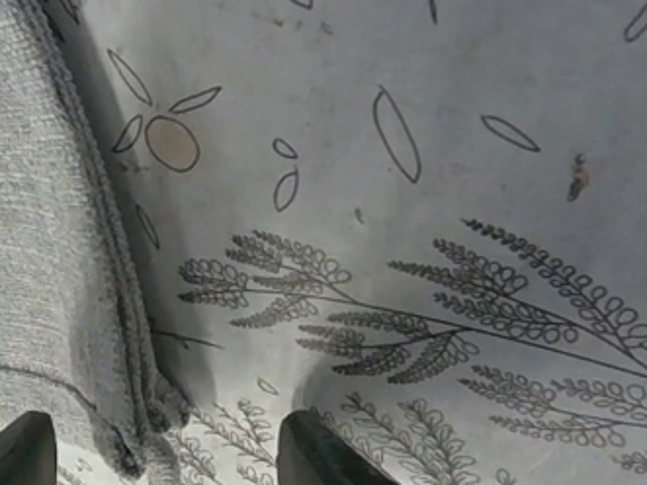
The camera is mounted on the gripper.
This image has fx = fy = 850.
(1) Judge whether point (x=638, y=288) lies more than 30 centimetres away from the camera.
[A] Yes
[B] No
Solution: B
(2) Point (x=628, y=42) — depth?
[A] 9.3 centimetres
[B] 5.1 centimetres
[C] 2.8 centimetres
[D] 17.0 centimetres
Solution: A
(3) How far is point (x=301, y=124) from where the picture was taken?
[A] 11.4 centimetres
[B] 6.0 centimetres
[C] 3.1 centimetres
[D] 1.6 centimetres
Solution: A
